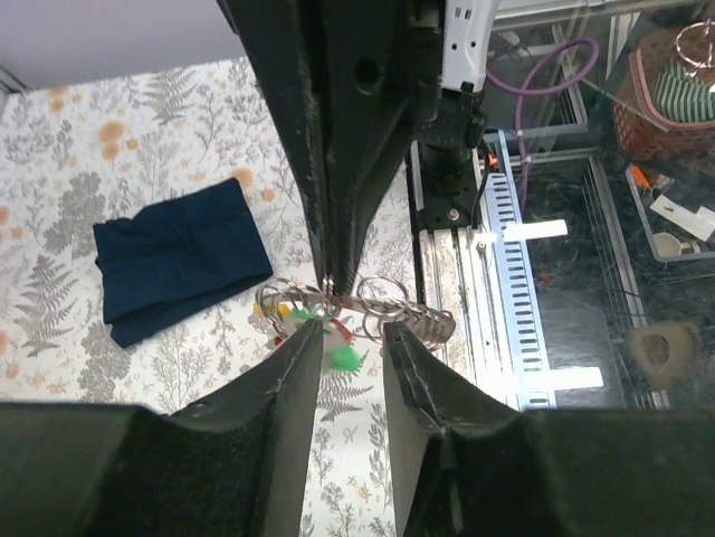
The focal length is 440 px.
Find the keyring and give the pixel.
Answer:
(427,324)

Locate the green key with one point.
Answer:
(341, 356)

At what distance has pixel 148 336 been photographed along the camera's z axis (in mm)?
557

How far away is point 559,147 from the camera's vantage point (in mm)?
578

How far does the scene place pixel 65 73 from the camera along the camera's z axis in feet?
2.614

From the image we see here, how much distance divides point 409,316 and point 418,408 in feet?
0.414

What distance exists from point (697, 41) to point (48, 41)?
1.023m

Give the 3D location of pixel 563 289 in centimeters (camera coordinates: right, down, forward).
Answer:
(23.9, 1.7, 50.9)

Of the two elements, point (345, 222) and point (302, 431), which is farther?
point (345, 222)

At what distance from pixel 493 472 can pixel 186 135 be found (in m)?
0.742

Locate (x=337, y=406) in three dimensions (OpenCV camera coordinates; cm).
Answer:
(-2.6, 15.2, 49.9)

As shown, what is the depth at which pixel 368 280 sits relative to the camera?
542 millimetres

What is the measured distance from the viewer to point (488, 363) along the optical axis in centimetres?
49.2

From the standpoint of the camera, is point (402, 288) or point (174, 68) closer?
point (402, 288)

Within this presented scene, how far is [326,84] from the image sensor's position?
5.19 inches

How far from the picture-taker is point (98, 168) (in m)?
0.686

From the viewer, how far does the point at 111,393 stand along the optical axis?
547 millimetres

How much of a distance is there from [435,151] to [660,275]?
0.300m

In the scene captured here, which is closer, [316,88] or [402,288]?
[316,88]
